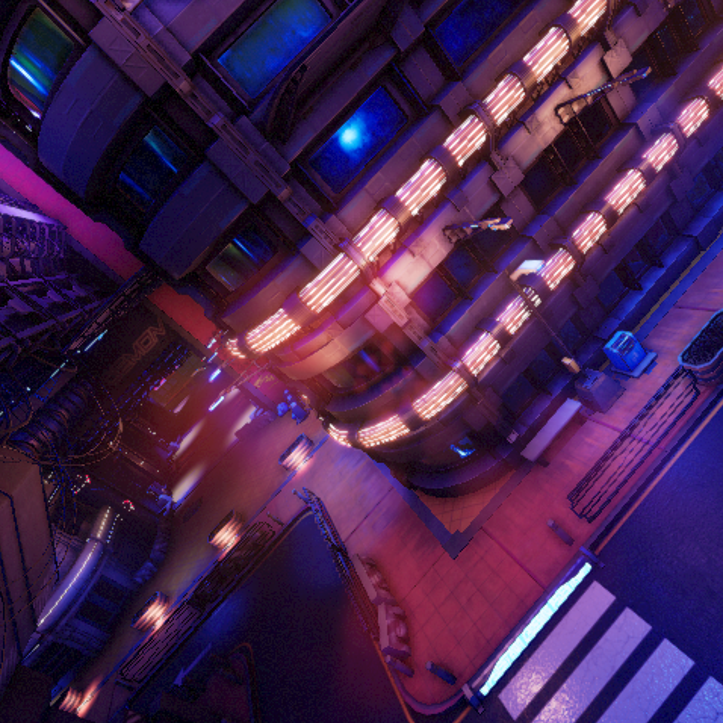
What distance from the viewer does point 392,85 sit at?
523 inches

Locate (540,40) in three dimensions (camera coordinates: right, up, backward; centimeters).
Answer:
(492, 873, -1324)

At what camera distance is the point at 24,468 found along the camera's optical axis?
692 inches

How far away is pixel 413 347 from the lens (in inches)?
578

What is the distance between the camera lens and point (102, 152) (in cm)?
1188

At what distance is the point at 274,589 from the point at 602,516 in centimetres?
1549

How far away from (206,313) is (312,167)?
5924mm

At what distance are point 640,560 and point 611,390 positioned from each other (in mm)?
5492

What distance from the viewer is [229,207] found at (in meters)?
12.3

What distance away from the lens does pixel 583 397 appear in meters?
15.6

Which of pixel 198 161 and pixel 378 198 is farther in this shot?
pixel 378 198

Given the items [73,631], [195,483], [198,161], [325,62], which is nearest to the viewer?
[325,62]

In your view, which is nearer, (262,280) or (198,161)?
(198,161)

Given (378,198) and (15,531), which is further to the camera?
(15,531)

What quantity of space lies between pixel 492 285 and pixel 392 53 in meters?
6.73

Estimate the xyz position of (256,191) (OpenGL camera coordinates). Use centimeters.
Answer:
(-251, 411, -1207)

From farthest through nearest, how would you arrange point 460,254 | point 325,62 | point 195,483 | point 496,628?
point 195,483
point 460,254
point 496,628
point 325,62

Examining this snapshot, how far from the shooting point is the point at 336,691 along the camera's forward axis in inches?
609

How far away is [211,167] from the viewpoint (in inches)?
468

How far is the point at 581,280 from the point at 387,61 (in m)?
8.63

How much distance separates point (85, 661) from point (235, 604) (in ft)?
51.5

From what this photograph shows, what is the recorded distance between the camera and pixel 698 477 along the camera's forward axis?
38.7 feet

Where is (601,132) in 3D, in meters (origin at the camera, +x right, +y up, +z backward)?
(7.86, 7.45, -15.64)
